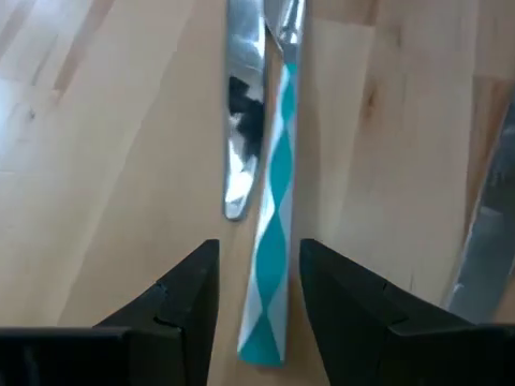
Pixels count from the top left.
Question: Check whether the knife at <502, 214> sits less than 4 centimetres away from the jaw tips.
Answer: no

